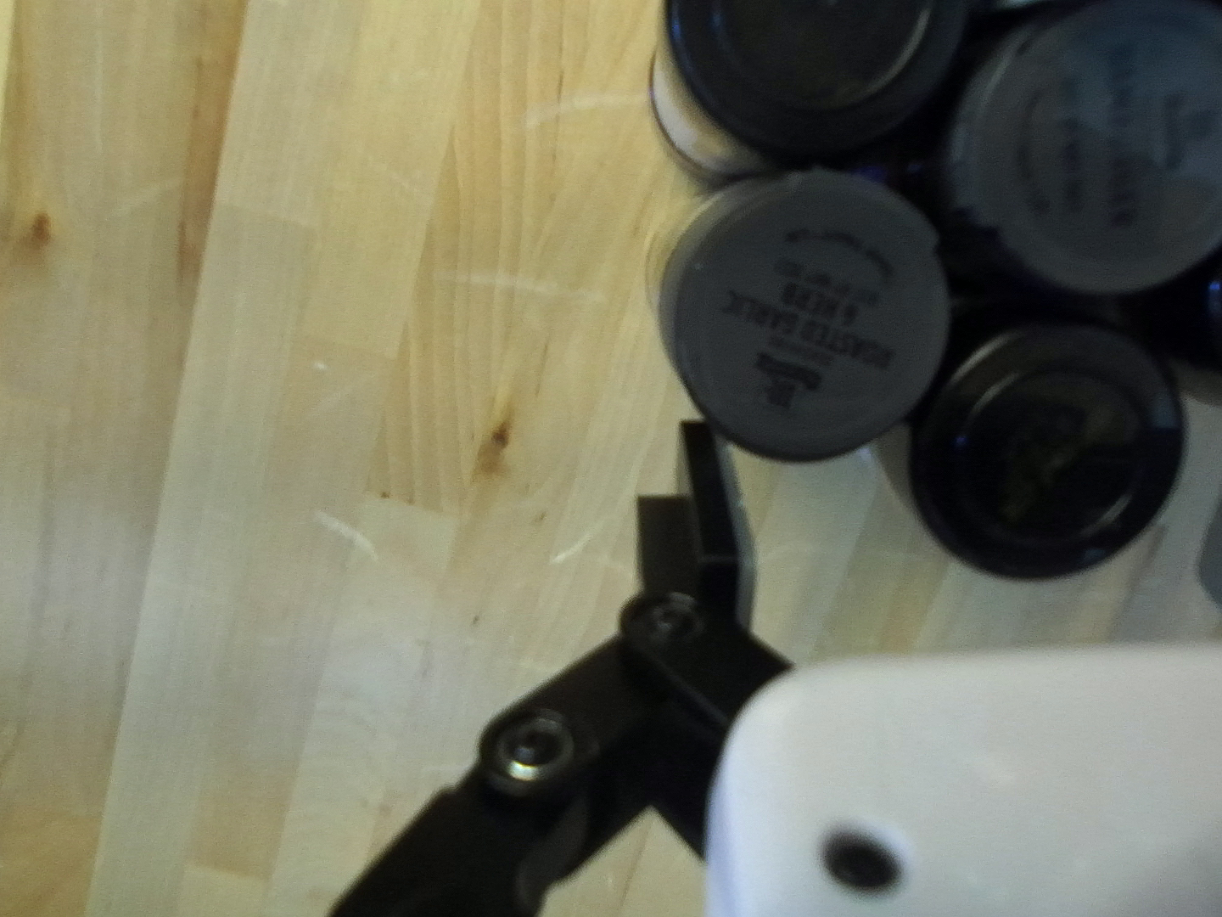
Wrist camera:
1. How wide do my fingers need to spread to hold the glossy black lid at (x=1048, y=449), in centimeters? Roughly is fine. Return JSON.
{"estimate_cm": 4}
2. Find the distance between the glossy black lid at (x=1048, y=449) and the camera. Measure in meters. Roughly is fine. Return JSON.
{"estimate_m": 0.14}
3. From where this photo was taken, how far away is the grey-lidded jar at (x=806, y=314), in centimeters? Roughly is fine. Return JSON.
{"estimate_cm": 13}
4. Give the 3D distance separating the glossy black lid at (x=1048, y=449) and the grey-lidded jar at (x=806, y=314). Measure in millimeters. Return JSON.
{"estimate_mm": 47}
